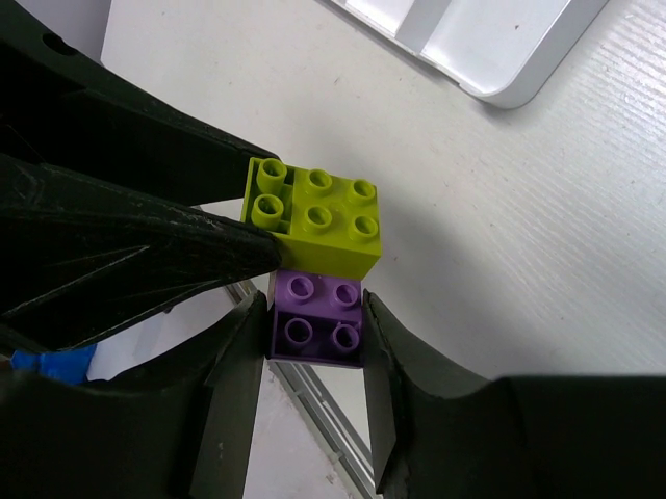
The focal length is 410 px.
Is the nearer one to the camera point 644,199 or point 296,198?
point 296,198

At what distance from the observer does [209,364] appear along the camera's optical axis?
0.082 meters

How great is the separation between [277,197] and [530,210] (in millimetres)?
158

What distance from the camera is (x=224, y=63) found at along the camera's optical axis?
1.339 feet

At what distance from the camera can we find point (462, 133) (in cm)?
25.2

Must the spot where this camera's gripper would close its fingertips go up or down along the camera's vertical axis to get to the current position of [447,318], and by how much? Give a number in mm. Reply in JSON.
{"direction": "down", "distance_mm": 25}

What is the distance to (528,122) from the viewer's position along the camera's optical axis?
0.226 metres

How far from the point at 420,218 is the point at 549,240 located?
8.2 centimetres

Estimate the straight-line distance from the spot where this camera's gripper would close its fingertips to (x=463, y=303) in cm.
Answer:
14.3

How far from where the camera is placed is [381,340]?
9.8 cm

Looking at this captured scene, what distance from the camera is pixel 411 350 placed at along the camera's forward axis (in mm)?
91

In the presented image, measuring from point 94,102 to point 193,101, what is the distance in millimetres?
360

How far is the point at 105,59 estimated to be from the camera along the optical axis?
60.5 centimetres

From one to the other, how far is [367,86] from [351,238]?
199 mm

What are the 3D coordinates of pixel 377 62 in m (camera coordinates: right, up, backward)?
(0.031, 0.137, -0.288)

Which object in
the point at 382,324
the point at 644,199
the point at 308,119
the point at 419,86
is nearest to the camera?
the point at 382,324

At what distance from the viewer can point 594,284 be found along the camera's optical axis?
21.1 cm

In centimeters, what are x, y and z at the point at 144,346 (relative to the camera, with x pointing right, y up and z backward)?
(-27.7, -13.3, -59.3)

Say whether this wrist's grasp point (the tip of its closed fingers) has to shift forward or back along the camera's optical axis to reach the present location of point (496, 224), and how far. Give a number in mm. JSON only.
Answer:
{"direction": "forward", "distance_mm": 93}

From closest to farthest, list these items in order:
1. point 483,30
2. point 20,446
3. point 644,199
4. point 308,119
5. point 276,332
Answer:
point 20,446
point 276,332
point 644,199
point 483,30
point 308,119

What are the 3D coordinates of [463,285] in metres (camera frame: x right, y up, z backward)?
(0.083, -0.019, -0.259)

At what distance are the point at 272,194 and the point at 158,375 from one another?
8.0 centimetres

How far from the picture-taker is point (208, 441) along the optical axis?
7.3 cm

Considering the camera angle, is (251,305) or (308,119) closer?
(251,305)

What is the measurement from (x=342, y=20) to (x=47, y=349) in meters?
0.291

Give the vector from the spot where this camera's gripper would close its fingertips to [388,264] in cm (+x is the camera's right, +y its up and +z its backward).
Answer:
(4.6, 1.0, -14.7)

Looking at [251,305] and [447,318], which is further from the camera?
[447,318]
